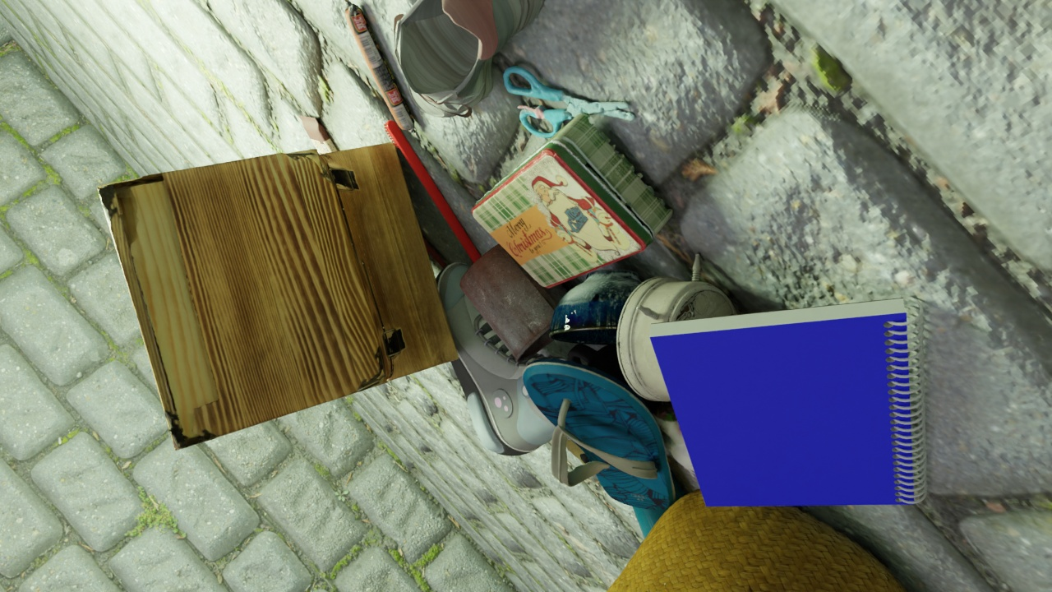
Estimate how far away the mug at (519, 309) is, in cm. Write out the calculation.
Opposite edges: (484, 253), (551, 341)
Physical size across the line of sight ≈ 11.9 cm
Apparent size = √((551 - 484)² + (341 - 253)²) = 111 px
Focal length ≈ 750 px
Distance = focal length · physical size / apparent size = 750 · 11.9 / 111 = 80.4 cm
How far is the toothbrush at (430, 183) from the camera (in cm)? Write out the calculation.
Opposite edges: (387, 120), (475, 260)
Physical size across the line of sight ≈ 19.7 cm
Apparent size = √((475 - 387)² + (260 - 120)²) = 165 px
Distance = focal length · physical size / apparent size = 750 · 19.7 / 165 = 89.5 cm
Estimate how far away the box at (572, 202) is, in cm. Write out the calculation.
Opposite edges: (516, 261), (631, 162)
Physical size across the line of sight ≈ 13.4 cm
Apparent size = √((631 - 516)² + (261 - 162)²) = 152 px
Distance = focal length · physical size / apparent size = 750 · 13.4 / 152 = 66.1 cm
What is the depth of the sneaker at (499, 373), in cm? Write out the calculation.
Opposite edges: (448, 265), (525, 454)
Physical size across the line of sight ≈ 24.3 cm
Apparent size = √((525 - 448)² + (454 - 265)²) = 204 px
Distance = focal length · physical size / apparent size = 750 · 24.3 / 204 = 89.3 cm
